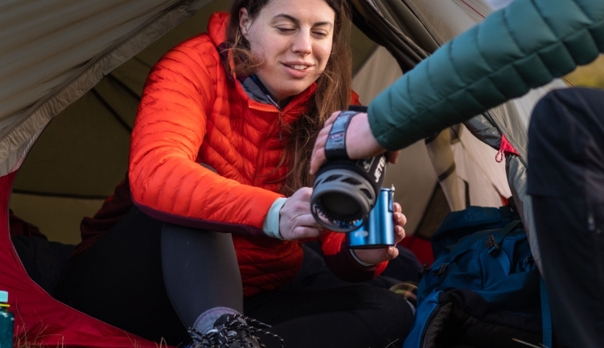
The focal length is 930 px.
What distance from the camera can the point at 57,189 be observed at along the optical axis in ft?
16.4

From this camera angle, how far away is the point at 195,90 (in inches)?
117

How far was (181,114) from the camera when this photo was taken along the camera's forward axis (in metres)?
2.90

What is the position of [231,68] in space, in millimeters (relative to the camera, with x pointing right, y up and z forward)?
(-225, 341, 3042)

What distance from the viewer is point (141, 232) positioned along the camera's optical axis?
9.90 ft

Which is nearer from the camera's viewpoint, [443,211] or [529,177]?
[529,177]

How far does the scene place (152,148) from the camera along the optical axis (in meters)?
2.82

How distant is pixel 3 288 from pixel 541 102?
1.99 meters

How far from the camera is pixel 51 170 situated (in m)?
4.93

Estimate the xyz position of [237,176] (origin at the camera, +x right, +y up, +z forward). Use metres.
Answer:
(-0.21, -0.01, 3.08)

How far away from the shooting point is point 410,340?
293cm

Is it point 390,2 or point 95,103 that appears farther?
point 95,103

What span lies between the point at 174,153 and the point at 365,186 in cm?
85

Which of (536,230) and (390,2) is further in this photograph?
(390,2)

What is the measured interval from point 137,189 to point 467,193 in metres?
2.34

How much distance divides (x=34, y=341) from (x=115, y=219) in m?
0.54

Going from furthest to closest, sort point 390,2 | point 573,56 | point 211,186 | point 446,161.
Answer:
point 446,161 > point 390,2 > point 211,186 > point 573,56

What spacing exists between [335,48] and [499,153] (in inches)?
27.3

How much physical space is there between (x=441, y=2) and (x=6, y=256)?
70.2 inches

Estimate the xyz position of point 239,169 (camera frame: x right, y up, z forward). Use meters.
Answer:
(-0.20, 0.01, 3.09)

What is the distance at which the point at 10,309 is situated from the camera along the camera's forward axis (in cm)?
301

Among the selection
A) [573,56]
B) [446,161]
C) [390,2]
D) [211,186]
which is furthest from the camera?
[446,161]

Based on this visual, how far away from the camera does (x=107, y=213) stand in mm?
3344
